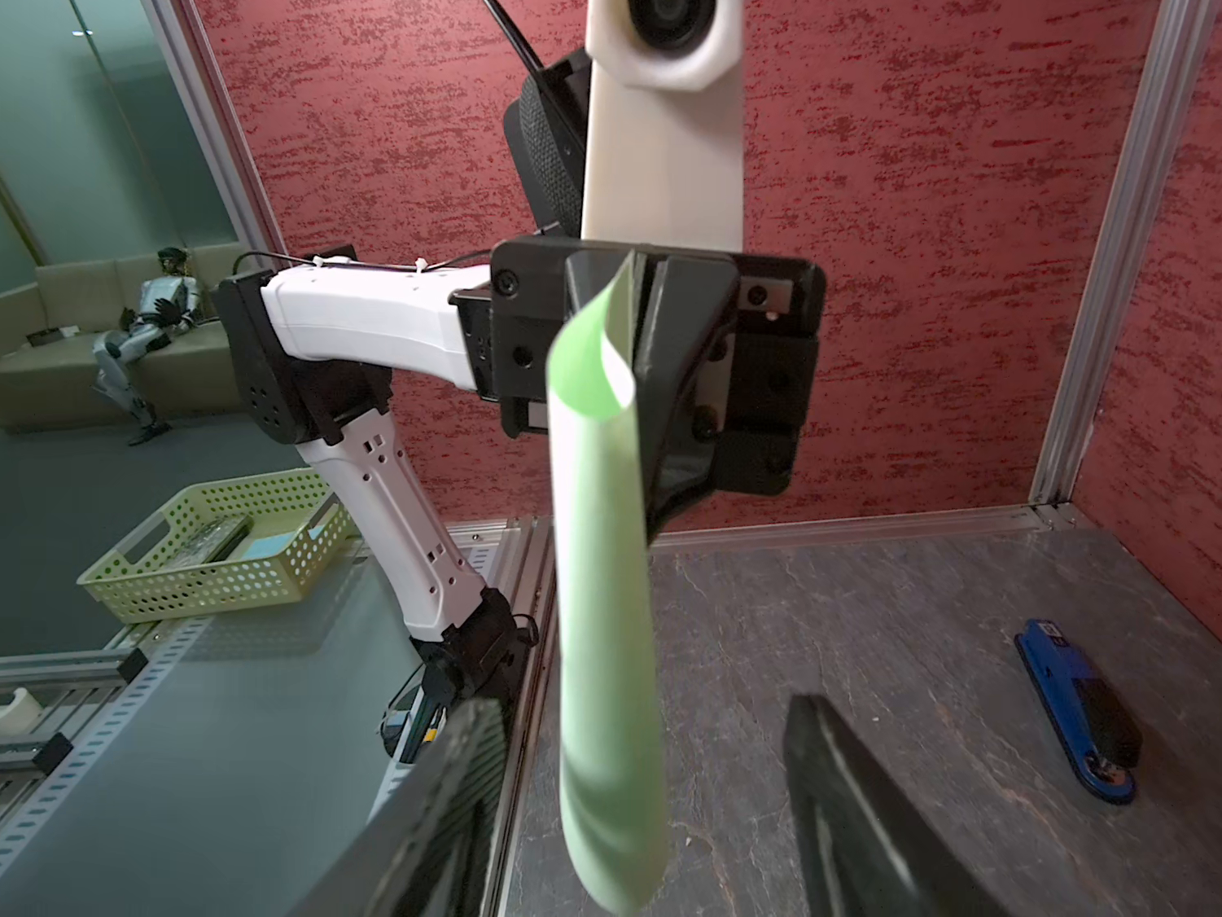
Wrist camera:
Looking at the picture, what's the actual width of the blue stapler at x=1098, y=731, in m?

0.057

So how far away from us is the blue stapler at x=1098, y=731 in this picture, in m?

0.459

